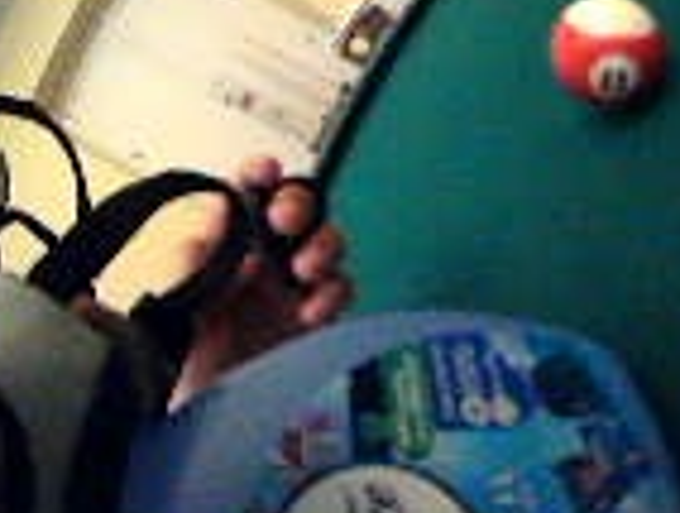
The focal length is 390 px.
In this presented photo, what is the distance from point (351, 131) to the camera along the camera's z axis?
2.693 feet

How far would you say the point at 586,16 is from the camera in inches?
4.72

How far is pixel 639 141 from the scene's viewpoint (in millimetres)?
145

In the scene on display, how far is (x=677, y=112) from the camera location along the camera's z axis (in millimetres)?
125

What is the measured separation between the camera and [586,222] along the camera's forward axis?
0.547 ft

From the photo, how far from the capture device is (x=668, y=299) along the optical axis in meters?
0.112

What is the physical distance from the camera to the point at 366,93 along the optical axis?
31.95 inches
